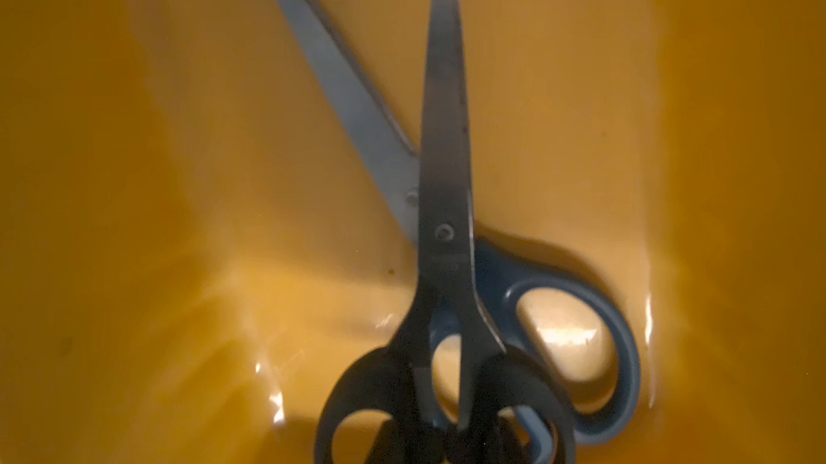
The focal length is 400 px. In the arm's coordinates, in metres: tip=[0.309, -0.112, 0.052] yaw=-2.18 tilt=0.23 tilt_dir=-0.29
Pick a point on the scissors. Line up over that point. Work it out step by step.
Scissors: pixel (510, 277)
Where the gripper would land: (446, 416)
Gap right in the image ~ 0.017 m
Gap up in the image ~ 0.018 m
Image right, in the arm's axes = (cos(yaw), sin(yaw)) = (cos(-2.18), sin(-2.18)) = (-0.572, -0.820)
Image up, in the arm's axes = (-sin(yaw), cos(yaw)) = (0.820, -0.572)
Move = gap right * image right + gap up * image up = 0.017 * (-0.572, -0.820) + 0.018 * (0.820, -0.572) = (0.005, -0.024) m
Goal = tip + move = (0.309, -0.112) + (0.005, -0.024) = (0.314, -0.136) m
Distance to move = sqrt(0.005**2 + (-0.024)**2) = 0.025 m
Lined up to begin with (within 0.02 m)? 0.025 >= 0.02, so no
